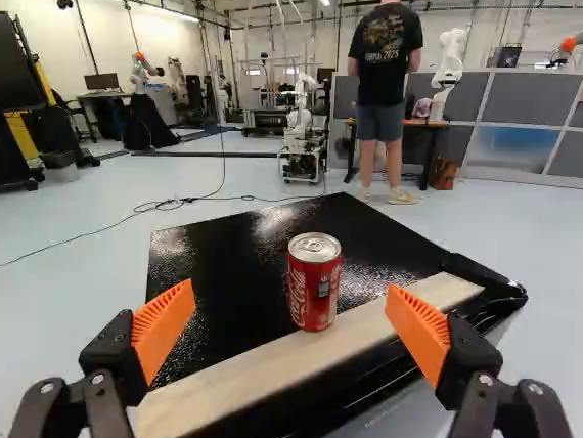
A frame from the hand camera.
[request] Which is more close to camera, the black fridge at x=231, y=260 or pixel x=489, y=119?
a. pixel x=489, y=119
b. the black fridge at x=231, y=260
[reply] b. the black fridge at x=231, y=260
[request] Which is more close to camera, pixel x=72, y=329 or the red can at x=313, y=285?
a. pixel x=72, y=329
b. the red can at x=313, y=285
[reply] b. the red can at x=313, y=285
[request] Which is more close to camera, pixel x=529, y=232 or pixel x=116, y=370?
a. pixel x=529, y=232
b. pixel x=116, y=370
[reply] b. pixel x=116, y=370
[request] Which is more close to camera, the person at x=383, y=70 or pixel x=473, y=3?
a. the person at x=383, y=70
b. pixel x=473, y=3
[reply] a. the person at x=383, y=70
